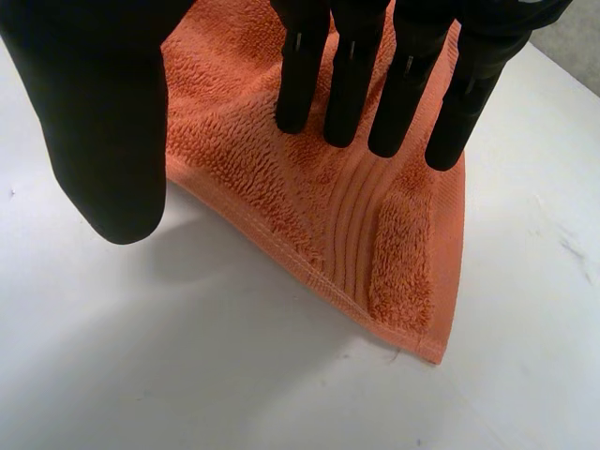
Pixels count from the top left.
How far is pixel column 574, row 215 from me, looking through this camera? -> 266 mm.
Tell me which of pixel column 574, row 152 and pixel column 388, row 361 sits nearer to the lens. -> Pixel column 388, row 361.
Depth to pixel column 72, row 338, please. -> 124 mm.
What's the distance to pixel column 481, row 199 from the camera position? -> 236 mm.
